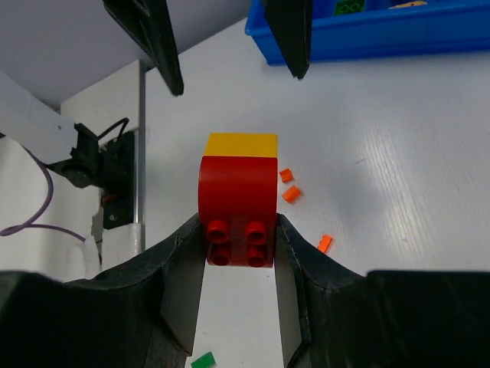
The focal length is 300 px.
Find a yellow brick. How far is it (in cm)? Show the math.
Pixel: (239, 145)
Edge pixels: (208, 144), (277, 145)
Size in the image = sqrt((277 - 208)^2 + (145 - 144)^2) = 69 px
Physical size ≈ 3.1 cm
Distance from the camera = focal length * physical size / size in the image = 300 * 3.1 / 69 = 13.5 cm
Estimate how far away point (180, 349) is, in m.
0.092
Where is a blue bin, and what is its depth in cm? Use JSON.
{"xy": [442, 26], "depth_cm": 36.2}
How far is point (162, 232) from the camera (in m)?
0.522
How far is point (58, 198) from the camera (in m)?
0.697
